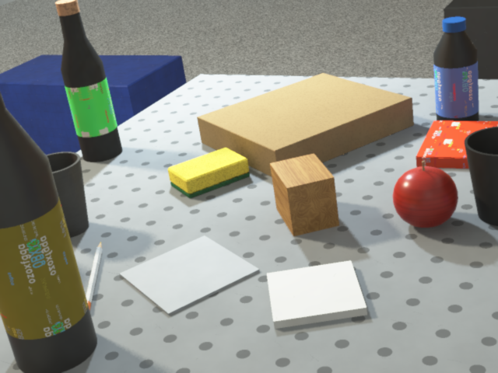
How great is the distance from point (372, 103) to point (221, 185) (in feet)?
0.813

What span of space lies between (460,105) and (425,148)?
0.111m

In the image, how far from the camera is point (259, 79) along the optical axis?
1.423 m

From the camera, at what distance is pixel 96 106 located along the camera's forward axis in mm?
1139

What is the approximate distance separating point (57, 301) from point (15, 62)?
4.112m

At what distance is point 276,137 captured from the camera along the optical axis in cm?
104.1

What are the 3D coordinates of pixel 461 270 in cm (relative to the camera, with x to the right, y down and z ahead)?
(20.5, 8.1, 77.1)

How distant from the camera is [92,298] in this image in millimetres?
818

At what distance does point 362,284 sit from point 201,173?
1.023 feet

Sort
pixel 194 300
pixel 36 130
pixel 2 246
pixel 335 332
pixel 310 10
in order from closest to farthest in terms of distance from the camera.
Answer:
pixel 2 246, pixel 335 332, pixel 194 300, pixel 36 130, pixel 310 10

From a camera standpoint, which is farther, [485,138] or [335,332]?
[485,138]

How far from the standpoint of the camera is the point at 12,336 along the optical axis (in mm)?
707

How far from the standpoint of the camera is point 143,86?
281.7 centimetres

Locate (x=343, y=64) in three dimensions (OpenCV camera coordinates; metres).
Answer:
(0.427, -0.554, 3.615)

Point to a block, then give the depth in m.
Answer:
(305, 194), 0.865 m

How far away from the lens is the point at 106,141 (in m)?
1.164

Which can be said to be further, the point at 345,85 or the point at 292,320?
the point at 345,85

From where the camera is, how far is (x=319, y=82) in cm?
122.3
